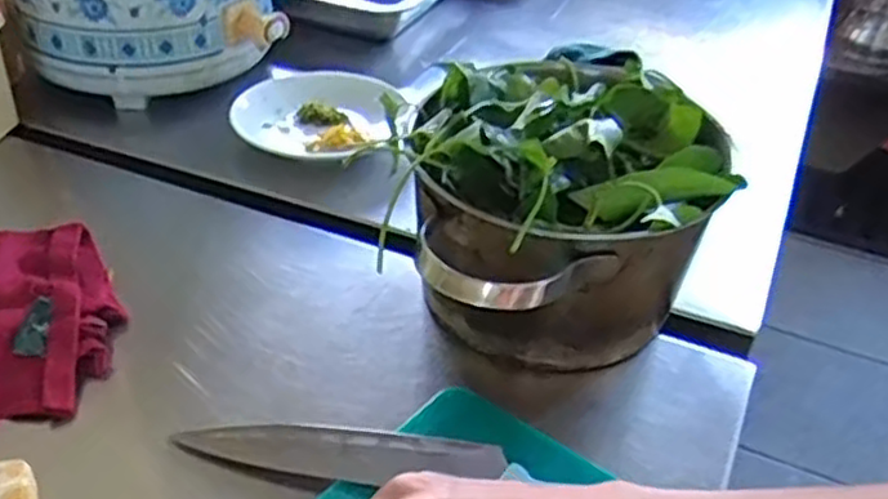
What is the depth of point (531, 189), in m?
0.46
